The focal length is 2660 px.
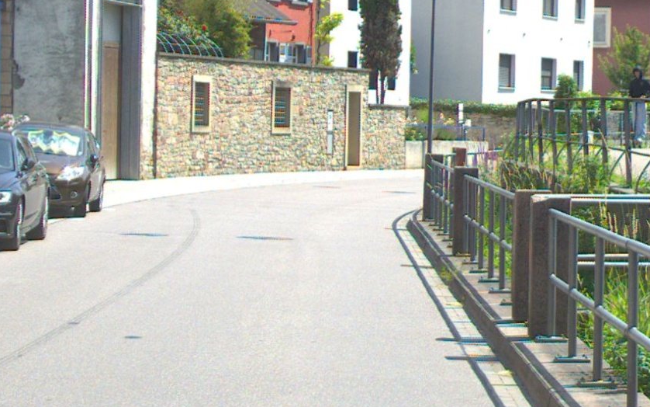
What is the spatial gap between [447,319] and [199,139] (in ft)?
132

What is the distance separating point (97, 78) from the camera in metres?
57.3

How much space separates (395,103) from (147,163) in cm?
1682

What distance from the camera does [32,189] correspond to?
32.6 metres

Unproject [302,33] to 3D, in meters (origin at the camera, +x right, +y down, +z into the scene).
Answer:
(-0.64, -4.93, 77.85)

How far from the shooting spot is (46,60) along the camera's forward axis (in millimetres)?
57392

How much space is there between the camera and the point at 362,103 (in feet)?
246

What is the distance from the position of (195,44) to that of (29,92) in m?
13.5

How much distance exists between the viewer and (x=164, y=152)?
61.7 meters

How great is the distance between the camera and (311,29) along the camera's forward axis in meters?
78.2

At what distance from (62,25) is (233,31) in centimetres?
1162

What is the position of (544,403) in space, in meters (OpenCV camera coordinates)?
(1.44, 1.30, 17.41)

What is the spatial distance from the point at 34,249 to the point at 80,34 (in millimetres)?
25034

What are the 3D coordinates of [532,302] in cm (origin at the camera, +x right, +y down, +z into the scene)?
(190, 90, 2431)

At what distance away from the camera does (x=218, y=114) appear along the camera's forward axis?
214 ft

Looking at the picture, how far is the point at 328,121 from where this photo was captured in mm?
72711

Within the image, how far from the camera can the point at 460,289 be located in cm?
2864
